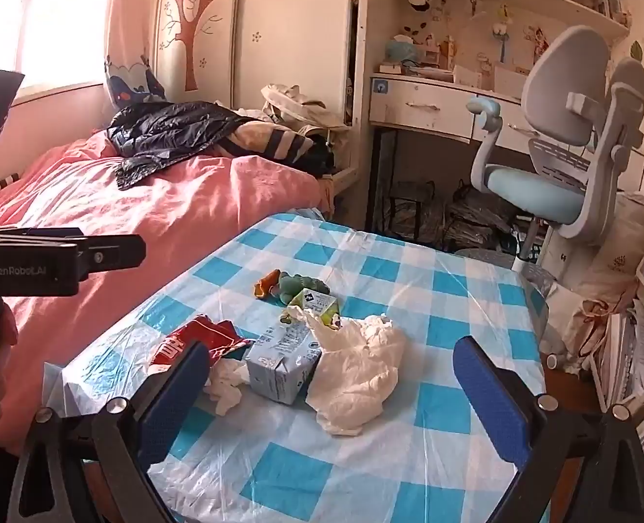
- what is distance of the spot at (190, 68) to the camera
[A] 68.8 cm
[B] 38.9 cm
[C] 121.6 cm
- [C]
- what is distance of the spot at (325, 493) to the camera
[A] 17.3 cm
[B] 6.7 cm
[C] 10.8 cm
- [A]
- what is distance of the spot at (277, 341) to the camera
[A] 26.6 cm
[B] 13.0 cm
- [A]
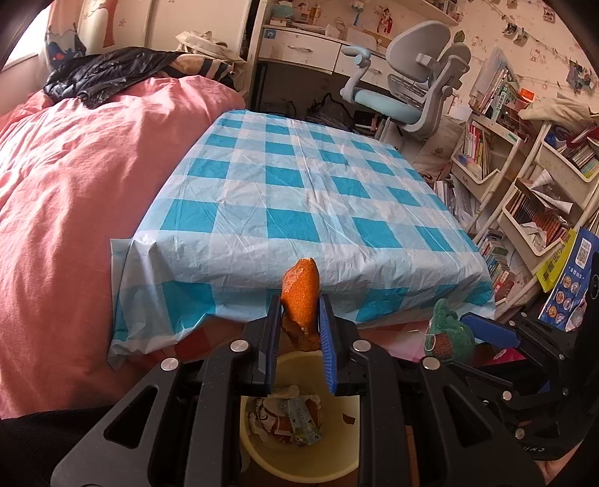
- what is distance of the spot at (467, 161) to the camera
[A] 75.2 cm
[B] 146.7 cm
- [A]
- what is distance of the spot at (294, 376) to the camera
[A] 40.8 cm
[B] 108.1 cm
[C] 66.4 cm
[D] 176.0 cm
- [A]
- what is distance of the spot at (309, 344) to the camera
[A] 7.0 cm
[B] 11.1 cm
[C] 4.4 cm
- [B]
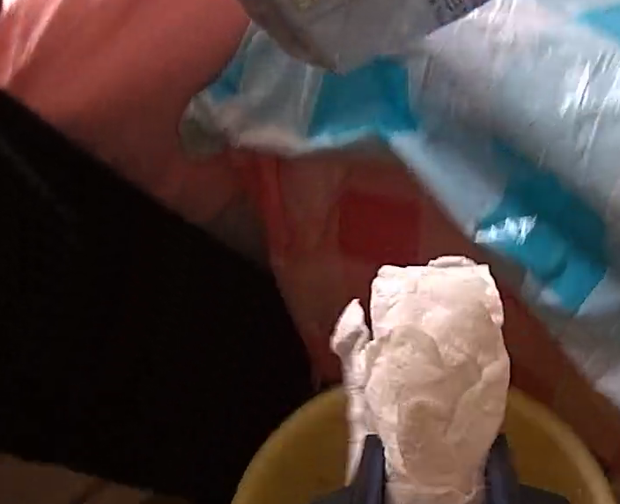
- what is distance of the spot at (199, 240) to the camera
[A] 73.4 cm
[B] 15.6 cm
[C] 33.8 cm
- [C]
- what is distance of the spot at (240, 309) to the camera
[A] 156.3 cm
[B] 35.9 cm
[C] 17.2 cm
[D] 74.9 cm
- [B]
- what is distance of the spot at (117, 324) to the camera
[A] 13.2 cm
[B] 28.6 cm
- [B]
